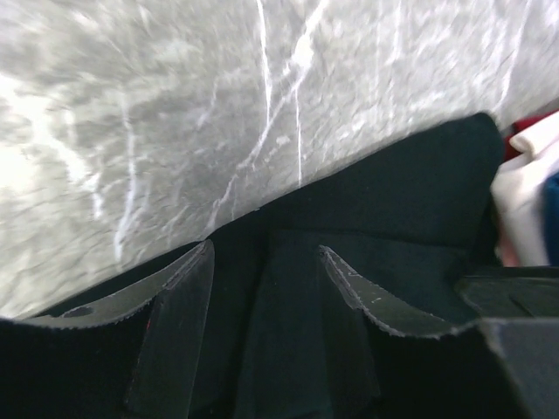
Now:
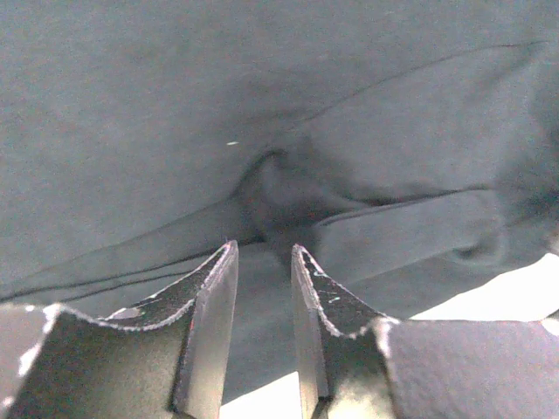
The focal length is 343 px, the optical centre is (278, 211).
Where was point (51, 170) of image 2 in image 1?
out of view
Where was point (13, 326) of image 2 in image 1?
on the gripper
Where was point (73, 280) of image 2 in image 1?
out of view
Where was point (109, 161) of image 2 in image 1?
out of view
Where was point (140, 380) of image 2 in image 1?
on the gripper
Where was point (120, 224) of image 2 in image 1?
out of view
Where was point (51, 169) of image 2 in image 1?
out of view
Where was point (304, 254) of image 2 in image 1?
on the gripper
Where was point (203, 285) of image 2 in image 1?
on the gripper
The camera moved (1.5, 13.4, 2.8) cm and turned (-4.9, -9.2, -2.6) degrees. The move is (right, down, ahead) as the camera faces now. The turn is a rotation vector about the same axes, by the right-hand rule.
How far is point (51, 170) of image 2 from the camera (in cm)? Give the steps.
In image 1: out of view, so can't triangulate
Depth: about 16.4 cm
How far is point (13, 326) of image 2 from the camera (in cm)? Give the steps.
In image 1: it moves with the camera, so can't triangulate
Depth: about 3.3 cm
